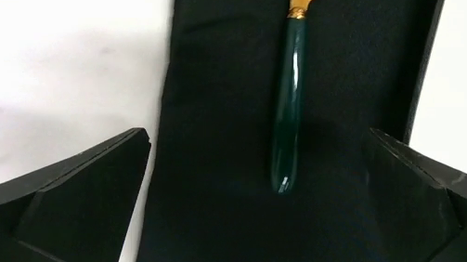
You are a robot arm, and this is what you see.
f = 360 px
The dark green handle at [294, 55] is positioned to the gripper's right.
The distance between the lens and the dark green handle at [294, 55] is 16.8cm.
